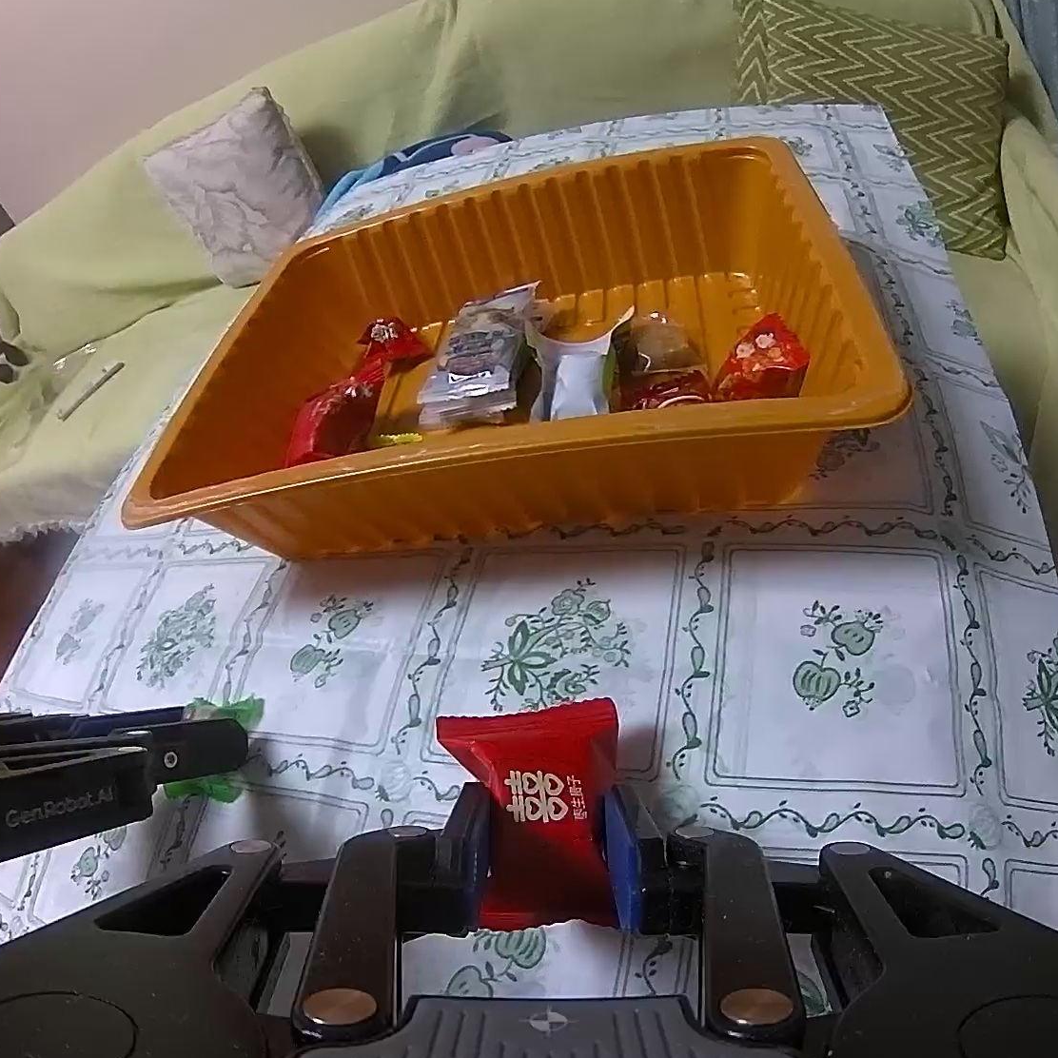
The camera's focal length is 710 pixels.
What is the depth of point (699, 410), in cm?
17.9
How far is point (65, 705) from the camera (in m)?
0.288
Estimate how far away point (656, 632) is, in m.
0.220
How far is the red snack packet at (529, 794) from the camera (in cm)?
14.4
